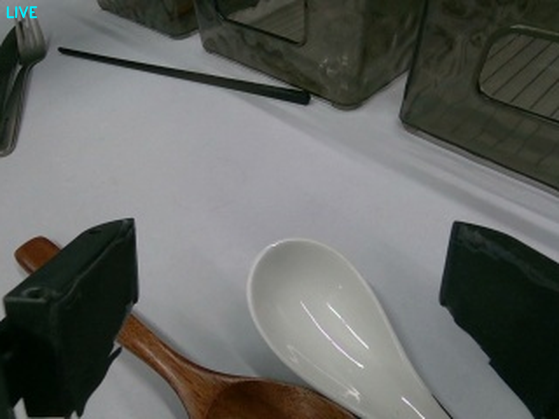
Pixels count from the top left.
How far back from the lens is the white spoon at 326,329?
approx. 5.2 inches

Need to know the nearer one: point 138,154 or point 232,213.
point 232,213

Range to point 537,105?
approx. 8.5 inches

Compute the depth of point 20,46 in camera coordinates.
approx. 12.4 inches

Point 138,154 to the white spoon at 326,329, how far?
approx. 5.8 inches

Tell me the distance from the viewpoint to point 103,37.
approx. 13.3 inches

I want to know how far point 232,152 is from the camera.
approx. 8.3 inches

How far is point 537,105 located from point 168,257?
approx. 8.3 inches

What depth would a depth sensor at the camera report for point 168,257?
approx. 6.5 inches

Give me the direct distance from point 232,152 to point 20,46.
approx. 10.0 inches

